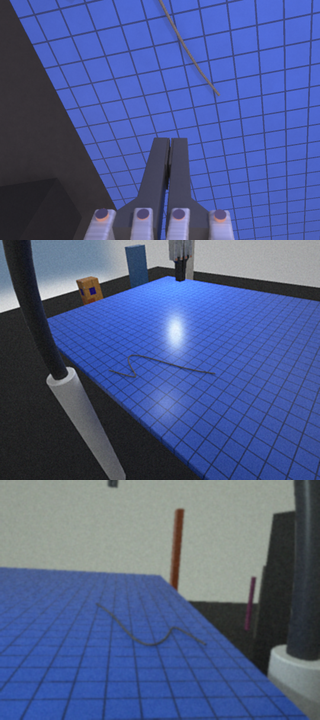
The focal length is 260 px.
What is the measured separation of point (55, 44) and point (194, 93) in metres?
0.231

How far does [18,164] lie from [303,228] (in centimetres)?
178.3

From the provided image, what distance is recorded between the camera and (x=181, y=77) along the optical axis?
0.419m

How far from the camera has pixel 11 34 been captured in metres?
1.359

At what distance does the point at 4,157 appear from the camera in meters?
1.813

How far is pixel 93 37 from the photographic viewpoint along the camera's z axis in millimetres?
401

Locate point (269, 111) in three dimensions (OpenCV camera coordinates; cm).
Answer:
(19.3, -1.6, 43.5)

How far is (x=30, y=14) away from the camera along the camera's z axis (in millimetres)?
394

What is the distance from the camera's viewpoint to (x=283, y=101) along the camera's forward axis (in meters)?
0.422

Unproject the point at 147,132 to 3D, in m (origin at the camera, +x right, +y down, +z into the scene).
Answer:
(-0.022, 0.024, 0.486)

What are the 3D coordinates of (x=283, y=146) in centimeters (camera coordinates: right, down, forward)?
(23.7, 5.1, 47.1)

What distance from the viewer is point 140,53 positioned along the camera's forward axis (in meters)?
0.406

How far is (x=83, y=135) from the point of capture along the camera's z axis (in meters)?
0.504

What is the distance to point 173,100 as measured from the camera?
44.4cm
